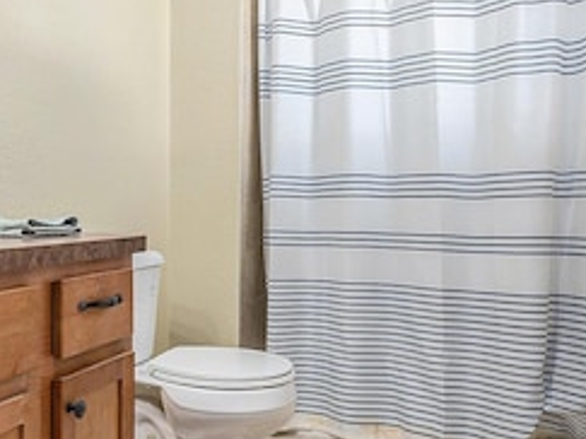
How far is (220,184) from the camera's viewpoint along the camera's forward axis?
8.55 feet

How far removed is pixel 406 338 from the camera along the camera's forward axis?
258 centimetres

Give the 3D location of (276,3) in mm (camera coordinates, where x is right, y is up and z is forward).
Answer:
(-85, 853, 2634)

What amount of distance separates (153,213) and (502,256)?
1.22 meters

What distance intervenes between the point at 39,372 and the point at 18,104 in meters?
0.96

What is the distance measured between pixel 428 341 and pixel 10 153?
161cm

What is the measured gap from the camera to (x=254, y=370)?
195 cm

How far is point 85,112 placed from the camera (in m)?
2.04

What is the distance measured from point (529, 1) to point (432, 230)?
829mm

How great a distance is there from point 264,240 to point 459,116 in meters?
0.87

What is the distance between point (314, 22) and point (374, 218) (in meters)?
0.79

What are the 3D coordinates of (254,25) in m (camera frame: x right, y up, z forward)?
(-0.17, 0.79, 2.70)

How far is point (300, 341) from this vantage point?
265 centimetres

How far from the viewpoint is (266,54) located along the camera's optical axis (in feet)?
8.73

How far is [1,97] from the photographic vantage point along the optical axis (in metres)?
1.64

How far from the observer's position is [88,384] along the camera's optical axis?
1.15 m

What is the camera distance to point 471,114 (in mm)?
2528

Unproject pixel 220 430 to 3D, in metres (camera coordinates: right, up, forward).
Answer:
(-0.22, -0.59, 1.87)
